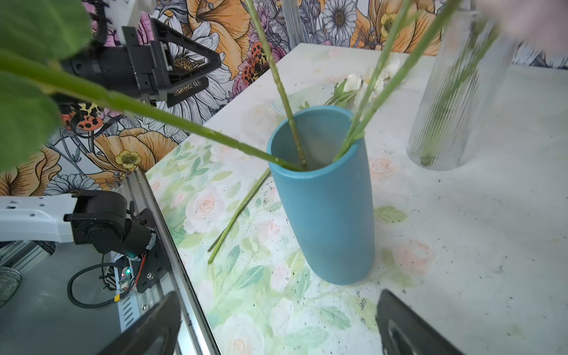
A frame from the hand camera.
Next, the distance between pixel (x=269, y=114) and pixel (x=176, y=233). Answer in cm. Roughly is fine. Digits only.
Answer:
37
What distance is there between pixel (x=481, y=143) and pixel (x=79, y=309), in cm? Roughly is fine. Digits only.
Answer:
81
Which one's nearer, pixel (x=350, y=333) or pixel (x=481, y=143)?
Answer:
pixel (x=350, y=333)
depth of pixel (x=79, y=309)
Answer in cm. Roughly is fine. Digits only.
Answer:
41
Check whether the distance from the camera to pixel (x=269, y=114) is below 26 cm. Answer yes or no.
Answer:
no
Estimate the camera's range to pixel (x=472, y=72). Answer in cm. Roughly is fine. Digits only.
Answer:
22
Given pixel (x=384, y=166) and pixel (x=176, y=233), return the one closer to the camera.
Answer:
pixel (x=384, y=166)
